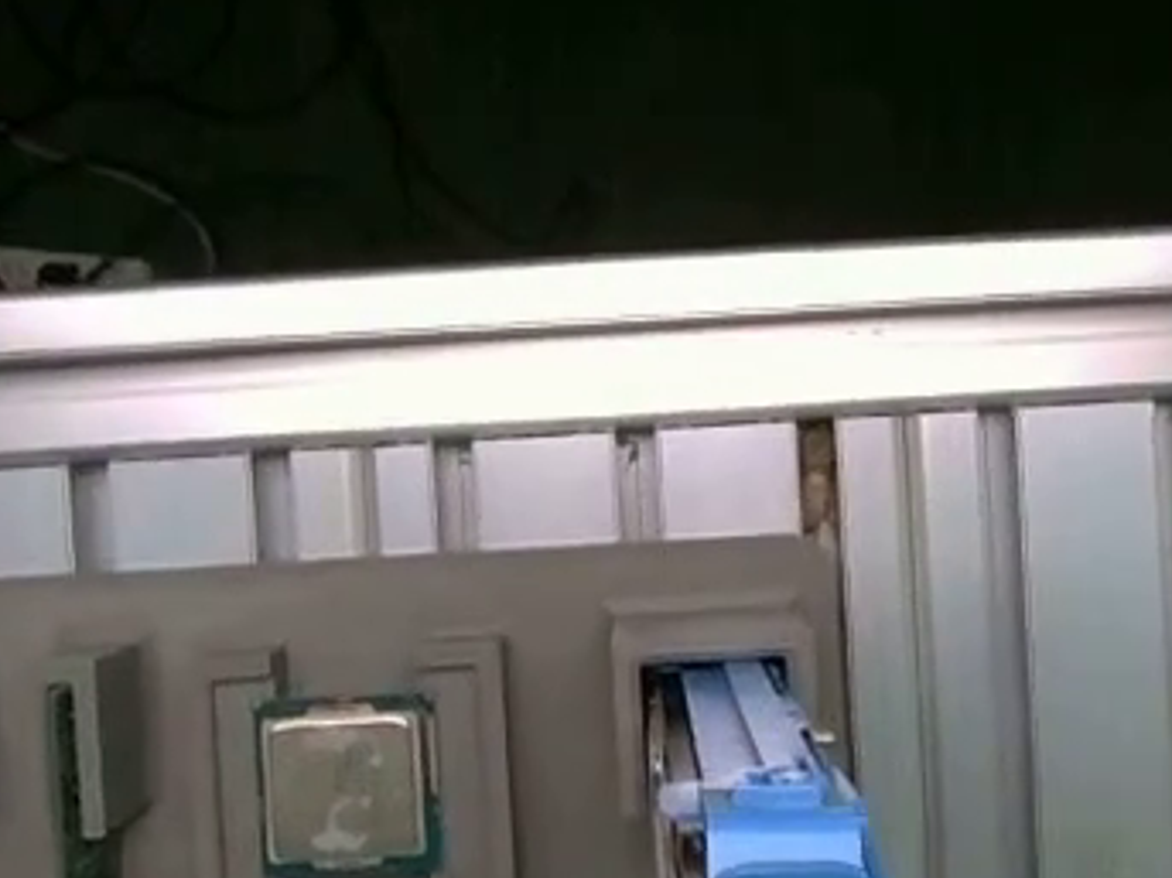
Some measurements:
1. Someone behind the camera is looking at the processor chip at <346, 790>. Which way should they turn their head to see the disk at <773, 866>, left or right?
right
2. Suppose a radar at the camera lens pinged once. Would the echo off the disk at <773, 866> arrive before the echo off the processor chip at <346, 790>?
yes
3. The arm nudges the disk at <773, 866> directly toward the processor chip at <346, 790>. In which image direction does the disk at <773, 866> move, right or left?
left
